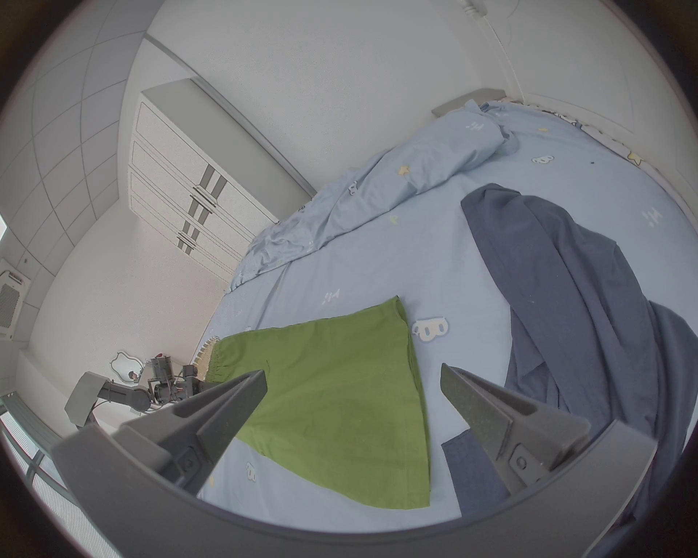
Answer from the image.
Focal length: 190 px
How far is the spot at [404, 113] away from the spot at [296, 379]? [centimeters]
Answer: 151.5
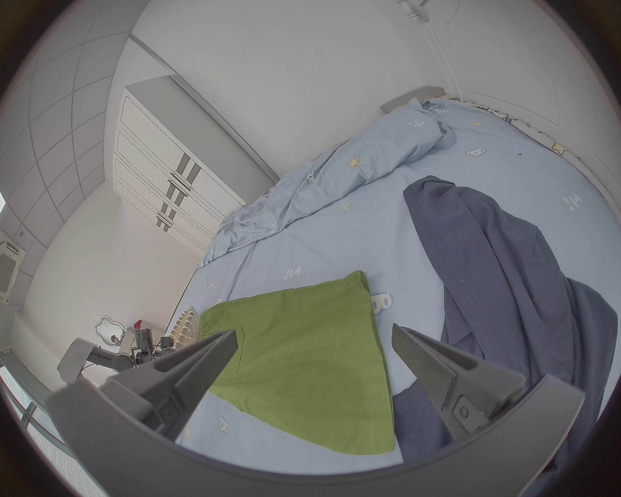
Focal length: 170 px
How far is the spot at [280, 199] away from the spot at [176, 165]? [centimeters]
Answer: 117.7
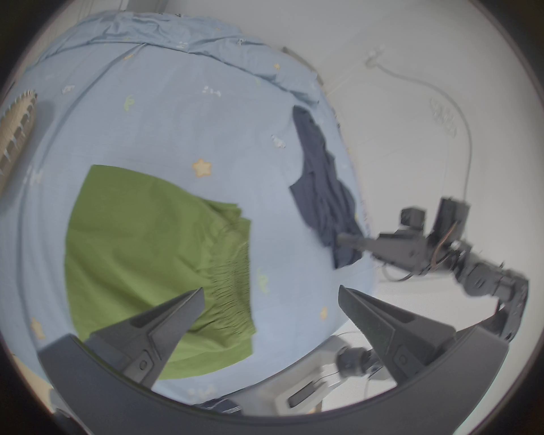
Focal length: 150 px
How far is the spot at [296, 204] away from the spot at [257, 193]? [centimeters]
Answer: 11.1
